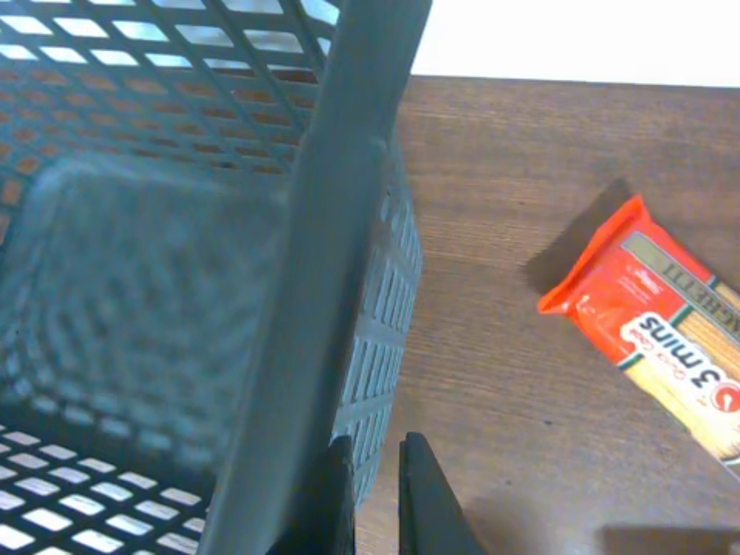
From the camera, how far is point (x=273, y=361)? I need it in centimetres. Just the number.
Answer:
9.7
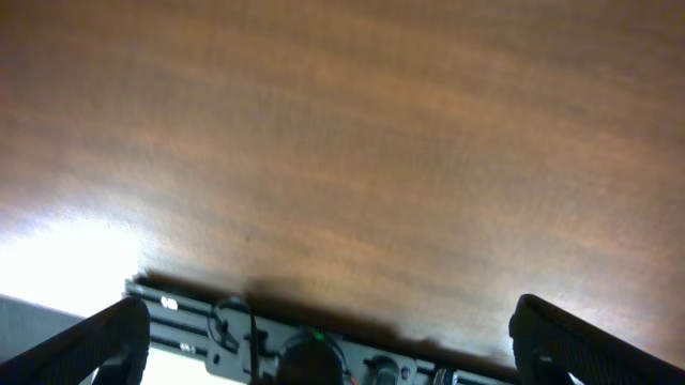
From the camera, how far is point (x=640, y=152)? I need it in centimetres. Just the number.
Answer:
34.6
